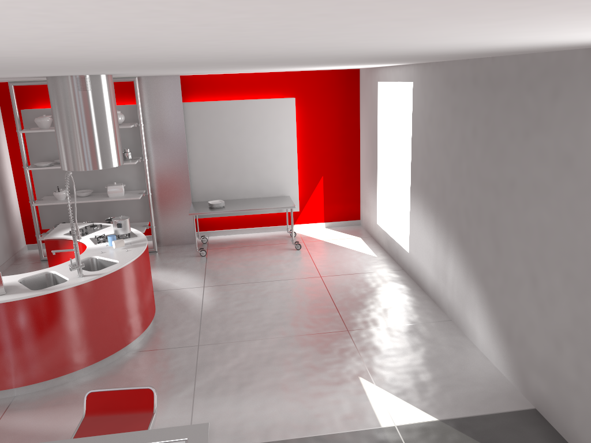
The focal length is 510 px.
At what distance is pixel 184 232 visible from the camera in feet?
26.6

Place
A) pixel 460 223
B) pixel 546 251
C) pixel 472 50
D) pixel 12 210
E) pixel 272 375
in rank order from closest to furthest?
pixel 472 50 < pixel 546 251 < pixel 272 375 < pixel 460 223 < pixel 12 210

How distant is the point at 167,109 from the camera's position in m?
7.59

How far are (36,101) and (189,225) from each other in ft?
9.52

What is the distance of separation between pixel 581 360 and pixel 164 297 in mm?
4461

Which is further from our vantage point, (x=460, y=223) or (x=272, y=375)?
(x=460, y=223)

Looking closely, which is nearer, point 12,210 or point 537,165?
point 537,165

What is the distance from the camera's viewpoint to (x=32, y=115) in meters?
7.43

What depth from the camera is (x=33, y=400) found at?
14.0 ft

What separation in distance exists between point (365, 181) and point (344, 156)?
1.89ft

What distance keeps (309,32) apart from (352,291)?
16.7 feet

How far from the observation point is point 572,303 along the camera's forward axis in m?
3.38

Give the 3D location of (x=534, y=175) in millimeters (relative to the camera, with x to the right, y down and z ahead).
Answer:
(1726, -336, 3702)

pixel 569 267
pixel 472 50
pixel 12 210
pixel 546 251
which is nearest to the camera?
pixel 472 50

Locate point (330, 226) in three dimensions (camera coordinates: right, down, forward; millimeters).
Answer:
(600, 84, 8791)

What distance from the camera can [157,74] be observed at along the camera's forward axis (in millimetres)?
6417

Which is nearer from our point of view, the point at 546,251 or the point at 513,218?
the point at 546,251

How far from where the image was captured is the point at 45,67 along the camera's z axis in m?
2.85

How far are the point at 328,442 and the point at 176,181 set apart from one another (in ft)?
17.1

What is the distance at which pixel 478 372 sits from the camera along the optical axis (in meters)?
4.39

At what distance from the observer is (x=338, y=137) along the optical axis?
8.42 metres

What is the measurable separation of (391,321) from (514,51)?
3.10 metres

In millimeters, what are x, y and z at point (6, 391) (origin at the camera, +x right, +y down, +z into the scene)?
(-2425, 1429, 4288)
